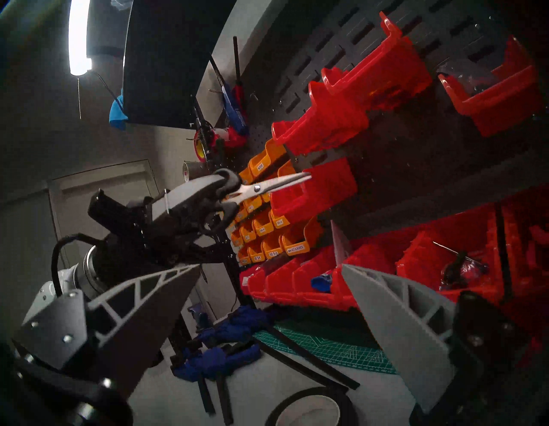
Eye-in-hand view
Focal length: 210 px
Input: Taking the surface at 386,363 as the reference, how far behind it is the surface at 321,42 in depth?
Output: 13 cm.
Input: How far does the camera sit from the surface at 433,270?
Output: 24 cm.
Input: does the surface at 284,174 sit closer to the lens than the surface at 327,57 does
True or false?
Output: False.
Input: How far into the scene is the surface at 335,182, counting from the camera?
Output: 38 cm.
